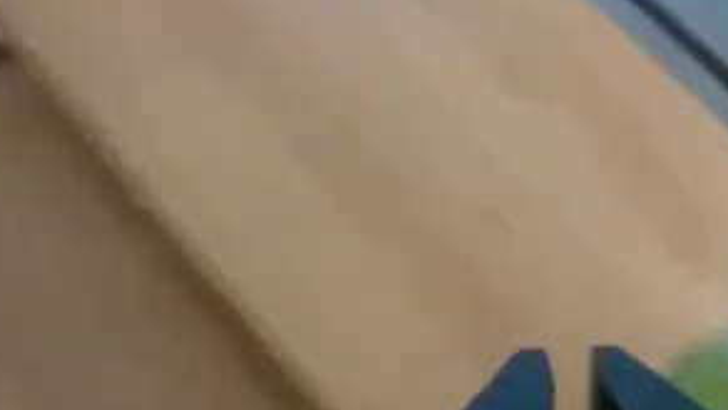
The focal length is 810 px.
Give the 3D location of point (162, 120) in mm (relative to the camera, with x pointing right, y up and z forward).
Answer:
(-59, 25, 256)

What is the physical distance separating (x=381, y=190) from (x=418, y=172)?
0.049 ft

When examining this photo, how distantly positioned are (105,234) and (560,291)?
15.0 centimetres

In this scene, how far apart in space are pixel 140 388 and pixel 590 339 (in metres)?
0.136

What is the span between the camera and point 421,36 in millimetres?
300

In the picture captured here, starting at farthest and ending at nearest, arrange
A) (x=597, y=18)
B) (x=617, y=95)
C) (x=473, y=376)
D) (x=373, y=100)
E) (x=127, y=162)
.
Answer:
1. (x=597, y=18)
2. (x=617, y=95)
3. (x=373, y=100)
4. (x=127, y=162)
5. (x=473, y=376)

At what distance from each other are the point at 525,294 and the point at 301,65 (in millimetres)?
108

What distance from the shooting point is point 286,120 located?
0.870 feet

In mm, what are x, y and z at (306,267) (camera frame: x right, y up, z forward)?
(-15, -18, 236)

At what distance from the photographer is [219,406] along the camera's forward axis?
0.254m

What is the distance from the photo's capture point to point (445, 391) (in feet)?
0.722

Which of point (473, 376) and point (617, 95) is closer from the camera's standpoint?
point (473, 376)

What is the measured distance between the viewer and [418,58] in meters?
0.293

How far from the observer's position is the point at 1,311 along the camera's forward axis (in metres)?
0.261

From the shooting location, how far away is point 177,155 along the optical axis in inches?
9.83

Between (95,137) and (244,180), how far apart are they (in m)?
0.043

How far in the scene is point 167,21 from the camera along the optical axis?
0.279 m

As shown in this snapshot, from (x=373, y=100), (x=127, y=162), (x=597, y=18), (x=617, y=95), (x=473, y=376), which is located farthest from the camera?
(x=597, y=18)

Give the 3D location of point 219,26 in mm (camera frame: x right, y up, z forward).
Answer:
(-46, 59, 282)

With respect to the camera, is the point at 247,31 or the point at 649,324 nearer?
the point at 649,324

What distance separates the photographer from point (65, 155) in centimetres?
29.7

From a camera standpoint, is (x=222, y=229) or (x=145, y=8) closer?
(x=222, y=229)

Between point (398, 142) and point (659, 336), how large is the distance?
10.5 centimetres
